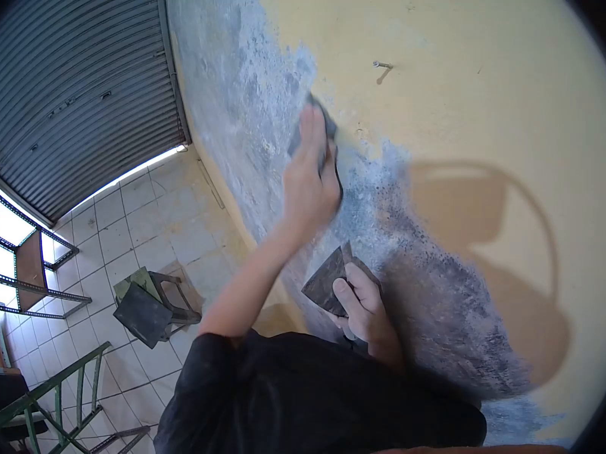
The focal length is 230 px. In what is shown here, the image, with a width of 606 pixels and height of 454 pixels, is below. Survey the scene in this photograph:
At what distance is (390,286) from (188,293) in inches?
54.20

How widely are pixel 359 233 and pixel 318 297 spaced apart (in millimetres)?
114

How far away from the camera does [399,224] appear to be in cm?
25.1

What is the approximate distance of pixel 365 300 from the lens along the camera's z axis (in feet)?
0.96

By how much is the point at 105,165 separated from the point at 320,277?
6.408 ft

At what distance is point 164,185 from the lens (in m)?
1.62

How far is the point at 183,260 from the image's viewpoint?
4.691 feet

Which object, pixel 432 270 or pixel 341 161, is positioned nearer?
pixel 432 270

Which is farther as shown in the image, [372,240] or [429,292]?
[372,240]

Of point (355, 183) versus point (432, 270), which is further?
point (355, 183)

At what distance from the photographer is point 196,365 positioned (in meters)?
0.25

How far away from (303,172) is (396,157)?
11.2 centimetres

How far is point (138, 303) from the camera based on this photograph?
859 millimetres

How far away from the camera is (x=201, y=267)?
141.7 cm

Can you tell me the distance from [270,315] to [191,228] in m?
0.82

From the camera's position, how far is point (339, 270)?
29.0 centimetres

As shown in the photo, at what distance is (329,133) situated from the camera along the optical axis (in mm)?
277

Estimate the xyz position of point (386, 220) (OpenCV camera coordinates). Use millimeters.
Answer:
(101, -8, 269)

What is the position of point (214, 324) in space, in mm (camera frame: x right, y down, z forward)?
(-135, 152, 321)

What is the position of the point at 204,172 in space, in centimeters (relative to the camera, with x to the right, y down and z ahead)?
(-78.0, -44.0, 170.7)

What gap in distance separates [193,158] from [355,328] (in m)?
1.91
